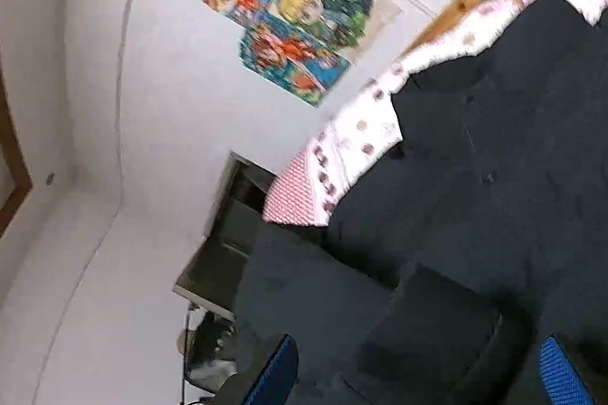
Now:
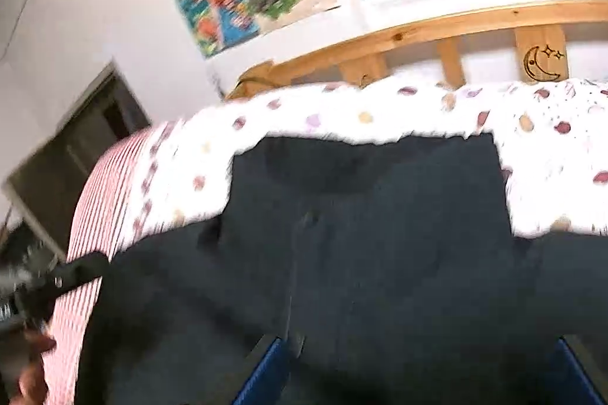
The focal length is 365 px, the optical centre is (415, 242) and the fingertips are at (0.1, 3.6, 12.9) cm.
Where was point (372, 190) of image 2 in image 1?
[495, 61]
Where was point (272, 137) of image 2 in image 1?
[415, 73]
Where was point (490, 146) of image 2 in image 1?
out of view
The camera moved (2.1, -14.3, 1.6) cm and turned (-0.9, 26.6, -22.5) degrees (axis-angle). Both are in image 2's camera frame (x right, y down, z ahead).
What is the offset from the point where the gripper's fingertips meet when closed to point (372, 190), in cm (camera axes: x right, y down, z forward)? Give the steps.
Match in image 1: (495, 61)
Lens distortion: too large to triangulate
Depth by eye ≈ 28.1 cm
Right of the camera = (x - centre x) × depth / focal length = (372 - 415) × 28.1 / 365 = -3.3 cm
Down from the camera = (y - centre y) × depth / focal length = (190 - 242) × 28.1 / 365 = -4.0 cm
From the fingertips = (right, down, depth) - fingertips = (-3.3, -4.0, 28.1) - (0.1, 3.6, 12.9) = (-3.4, -7.6, 15.2) cm
Between the fingers? no
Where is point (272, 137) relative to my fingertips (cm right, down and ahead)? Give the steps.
Match in image 1: (415, 73)
Lens distortion: too large to triangulate
Depth by eye ≈ 30.6 cm
Right of the camera ≈ -13.1 cm
Down from the camera ≈ -9.6 cm
From the fingertips = (right, down, depth) - fingertips = (-13.1, -9.6, 30.6) - (0.1, 3.6, 12.9) = (-13.2, -13.2, 17.7) cm
Between the fingers? no
